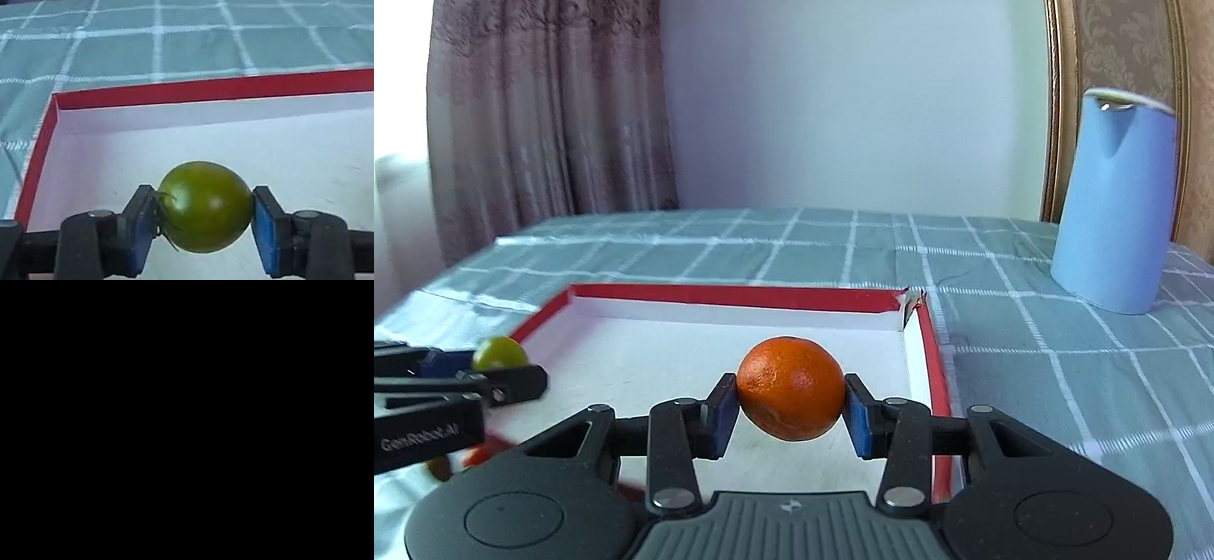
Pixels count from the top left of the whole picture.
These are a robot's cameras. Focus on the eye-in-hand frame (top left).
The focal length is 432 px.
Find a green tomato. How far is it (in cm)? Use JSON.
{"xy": [204, 207], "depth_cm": 13.1}
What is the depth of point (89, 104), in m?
0.303
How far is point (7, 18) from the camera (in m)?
0.556
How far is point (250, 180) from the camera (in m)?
0.265
